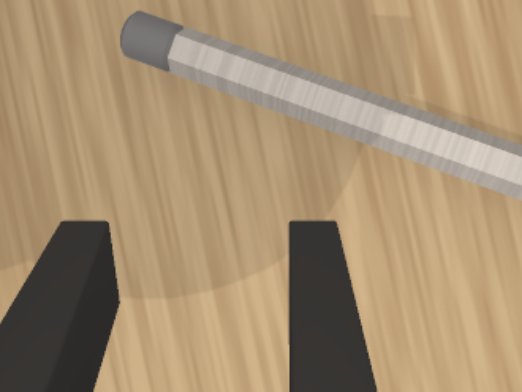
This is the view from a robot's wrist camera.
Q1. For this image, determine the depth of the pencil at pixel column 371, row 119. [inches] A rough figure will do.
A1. 6 in

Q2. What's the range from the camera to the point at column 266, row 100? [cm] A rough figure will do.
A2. 15 cm

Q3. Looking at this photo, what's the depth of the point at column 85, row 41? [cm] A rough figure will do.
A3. 17 cm

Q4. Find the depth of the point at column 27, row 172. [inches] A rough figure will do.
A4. 7 in

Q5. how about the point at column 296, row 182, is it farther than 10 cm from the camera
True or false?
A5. true

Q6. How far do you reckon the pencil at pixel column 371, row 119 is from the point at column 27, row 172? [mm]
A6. 78 mm

